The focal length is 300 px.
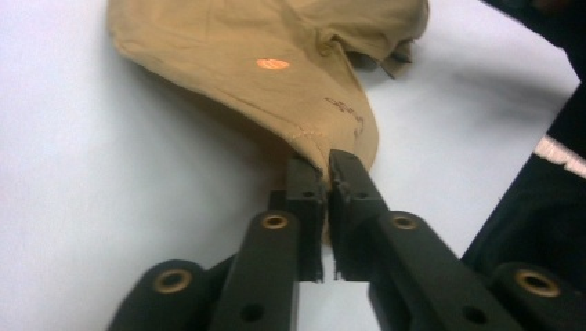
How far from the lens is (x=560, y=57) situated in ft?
1.48

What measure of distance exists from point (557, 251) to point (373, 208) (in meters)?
0.25

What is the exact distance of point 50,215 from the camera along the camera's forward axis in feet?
0.55

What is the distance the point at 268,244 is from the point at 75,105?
0.22 meters

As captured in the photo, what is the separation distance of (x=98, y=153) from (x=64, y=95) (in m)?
0.06

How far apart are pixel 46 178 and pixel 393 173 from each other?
9.37 inches

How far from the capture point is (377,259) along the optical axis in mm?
71

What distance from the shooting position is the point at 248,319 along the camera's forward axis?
0.05 m

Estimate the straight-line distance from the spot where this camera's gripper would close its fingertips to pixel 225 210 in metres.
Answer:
0.10

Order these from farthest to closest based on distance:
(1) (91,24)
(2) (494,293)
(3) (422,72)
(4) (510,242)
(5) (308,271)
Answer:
(3) (422,72) → (1) (91,24) → (4) (510,242) → (5) (308,271) → (2) (494,293)

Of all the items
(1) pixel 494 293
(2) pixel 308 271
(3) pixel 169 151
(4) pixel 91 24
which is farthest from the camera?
(4) pixel 91 24

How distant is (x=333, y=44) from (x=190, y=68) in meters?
0.15

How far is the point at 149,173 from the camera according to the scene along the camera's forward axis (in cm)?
19.6

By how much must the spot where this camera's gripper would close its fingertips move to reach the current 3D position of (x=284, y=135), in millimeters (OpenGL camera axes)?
(-13, 19, -7)

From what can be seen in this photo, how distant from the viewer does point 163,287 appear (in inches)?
2.27

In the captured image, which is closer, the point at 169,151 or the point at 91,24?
the point at 169,151

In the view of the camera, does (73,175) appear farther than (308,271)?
Yes

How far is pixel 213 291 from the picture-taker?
0.06 metres

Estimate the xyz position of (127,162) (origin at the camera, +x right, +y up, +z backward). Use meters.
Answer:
(-0.109, 0.003, -0.197)

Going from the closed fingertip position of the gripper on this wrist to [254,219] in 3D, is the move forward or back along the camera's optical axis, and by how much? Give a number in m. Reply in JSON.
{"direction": "back", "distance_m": 0.038}

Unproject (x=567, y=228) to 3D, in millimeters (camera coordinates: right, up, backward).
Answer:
(236, -54, -256)

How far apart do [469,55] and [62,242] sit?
46.0 centimetres

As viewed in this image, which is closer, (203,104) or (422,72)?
(203,104)

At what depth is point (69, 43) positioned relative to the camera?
0.25 metres

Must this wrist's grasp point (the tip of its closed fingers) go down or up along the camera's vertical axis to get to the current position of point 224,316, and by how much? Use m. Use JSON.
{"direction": "down", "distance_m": 0.017}

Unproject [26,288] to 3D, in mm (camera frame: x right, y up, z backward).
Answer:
(-130, -60, -146)

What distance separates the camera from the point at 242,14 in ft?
0.97
